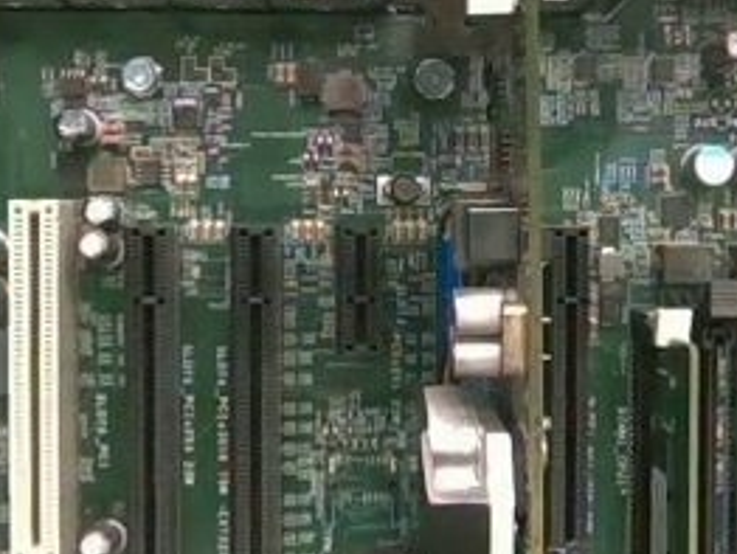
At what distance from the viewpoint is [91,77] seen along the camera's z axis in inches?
8.82

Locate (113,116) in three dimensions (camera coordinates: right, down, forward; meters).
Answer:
(-0.051, -0.032, 0.224)

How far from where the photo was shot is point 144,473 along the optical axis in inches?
8.92

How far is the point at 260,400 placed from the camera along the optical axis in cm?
22.6

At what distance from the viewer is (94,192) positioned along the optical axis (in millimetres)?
224

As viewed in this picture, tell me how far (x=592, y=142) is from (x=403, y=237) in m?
0.04

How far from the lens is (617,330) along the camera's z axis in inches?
8.94

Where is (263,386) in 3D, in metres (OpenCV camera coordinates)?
(-0.021, 0.022, 0.225)

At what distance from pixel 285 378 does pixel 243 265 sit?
0.080 feet

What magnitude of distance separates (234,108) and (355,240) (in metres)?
0.04

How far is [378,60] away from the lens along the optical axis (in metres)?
0.22

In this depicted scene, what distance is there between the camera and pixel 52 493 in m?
0.22

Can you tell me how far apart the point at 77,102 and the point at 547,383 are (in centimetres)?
11.0

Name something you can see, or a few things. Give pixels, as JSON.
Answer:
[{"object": "gpu", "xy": [473, 510]}]

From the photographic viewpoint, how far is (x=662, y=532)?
22.3 cm
